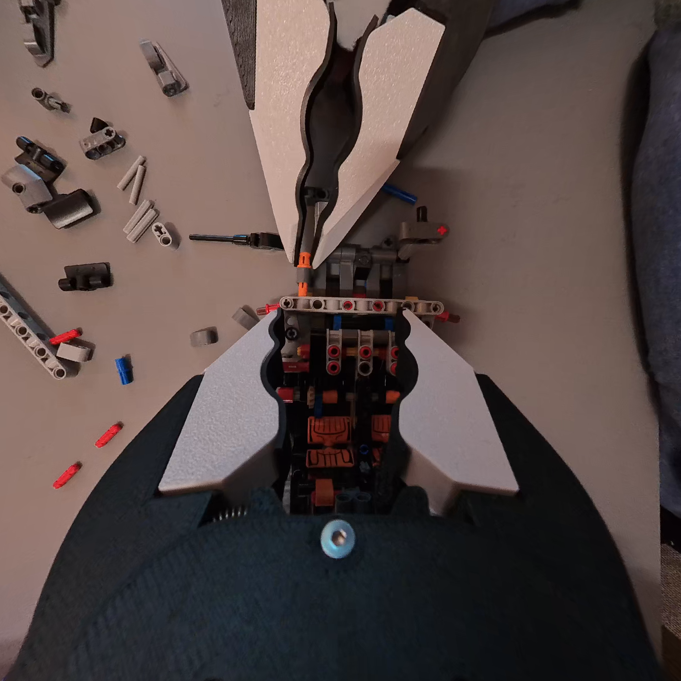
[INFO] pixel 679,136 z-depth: 5.6 in
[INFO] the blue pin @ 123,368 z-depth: 6.5 in
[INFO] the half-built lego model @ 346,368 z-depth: 5.9 in
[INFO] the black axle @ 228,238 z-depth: 6.8 in
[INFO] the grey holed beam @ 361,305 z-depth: 6.0 in
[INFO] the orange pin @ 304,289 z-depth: 6.0 in
